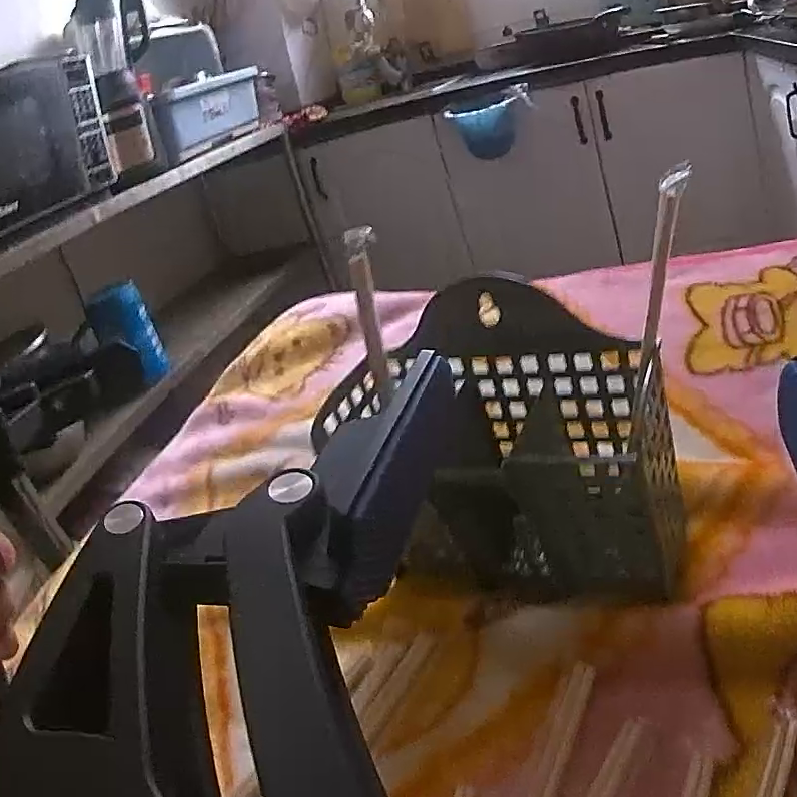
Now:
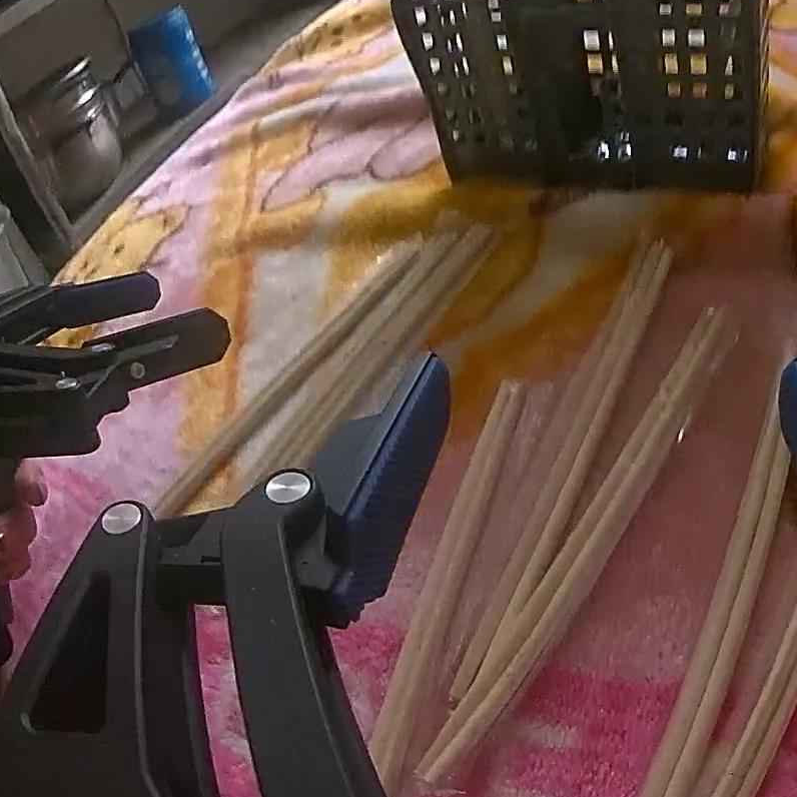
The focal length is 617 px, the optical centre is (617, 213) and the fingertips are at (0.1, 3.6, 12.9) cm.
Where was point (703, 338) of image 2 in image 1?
[623, 750]
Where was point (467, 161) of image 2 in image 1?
[406, 562]
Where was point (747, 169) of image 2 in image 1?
[658, 585]
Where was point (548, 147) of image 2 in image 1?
[477, 563]
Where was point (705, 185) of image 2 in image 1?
[622, 598]
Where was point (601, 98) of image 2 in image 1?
[517, 529]
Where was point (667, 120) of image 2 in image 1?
[580, 552]
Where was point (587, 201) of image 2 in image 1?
[516, 617]
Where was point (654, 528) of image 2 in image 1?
out of view
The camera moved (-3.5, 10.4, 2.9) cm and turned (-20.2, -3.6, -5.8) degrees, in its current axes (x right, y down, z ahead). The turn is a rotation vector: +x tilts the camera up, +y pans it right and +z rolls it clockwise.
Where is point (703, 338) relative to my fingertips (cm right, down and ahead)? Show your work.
Match in image 1: (623, 750)
Lens distortion: too large to triangulate
Depth ≈ 22.8 cm
Right of the camera = (x - centre x) × depth / focal length = (703 - 617) × 22.8 / 617 = 3.2 cm
Down from the camera = (y - centre y) × depth / focal length = (338 - 213) × 22.8 / 617 = 4.6 cm
From the fingertips = (right, down, depth) - fingertips = (3.2, 4.6, 22.8) - (0.1, 3.6, 12.9) = (3.1, 1.0, 9.9) cm
Between the fingers? no
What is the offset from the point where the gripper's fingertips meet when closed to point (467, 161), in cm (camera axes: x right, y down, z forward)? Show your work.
Match in image 1: (406, 562)
Lens distortion: too large to triangulate
Depth ≈ 32.9 cm
Right of the camera ≈ -8.2 cm
Down from the camera ≈ -2.8 cm
From the fingertips = (right, down, depth) - fingertips = (-8.2, -2.8, 32.9) - (0.1, 3.6, 12.9) = (-8.3, -6.4, 20.0) cm
Between the fingers? no
